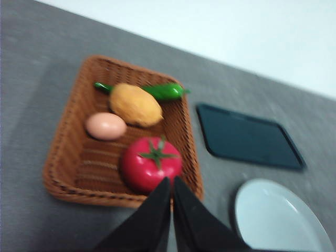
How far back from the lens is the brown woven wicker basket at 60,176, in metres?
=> approximately 0.270 metres
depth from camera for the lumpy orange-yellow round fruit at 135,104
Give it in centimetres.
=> approximately 38.8 centimetres
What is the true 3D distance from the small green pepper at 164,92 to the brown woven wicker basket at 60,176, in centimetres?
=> approximately 24.2 centimetres
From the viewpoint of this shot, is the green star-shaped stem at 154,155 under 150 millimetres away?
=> nope
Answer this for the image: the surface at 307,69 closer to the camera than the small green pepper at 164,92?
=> nope
